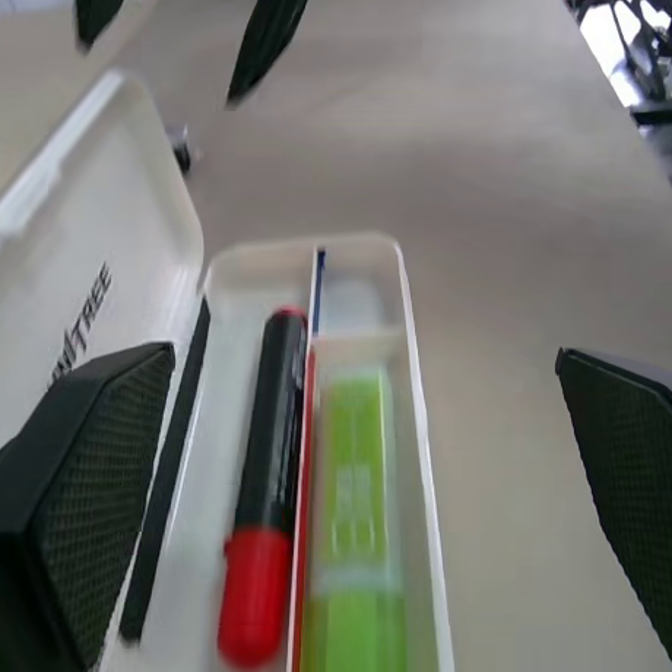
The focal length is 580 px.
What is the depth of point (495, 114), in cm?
32.0
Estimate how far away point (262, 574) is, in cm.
14.1
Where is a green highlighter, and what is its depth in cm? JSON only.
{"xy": [352, 624], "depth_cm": 13.0}
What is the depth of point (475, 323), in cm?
21.1
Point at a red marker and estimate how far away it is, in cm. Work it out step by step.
Pixel: (259, 551)
Edges: (240, 485), (295, 490)
Apparent size = √((295 − 240)² + (490 − 485)²) = 55 px
Real size ≈ 1.5 cm
Depth = focal length × real size ÷ apparent size = 580 × 1.5 ÷ 55 = 15.8 cm
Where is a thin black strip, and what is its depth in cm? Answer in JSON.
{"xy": [168, 468], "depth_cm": 17.9}
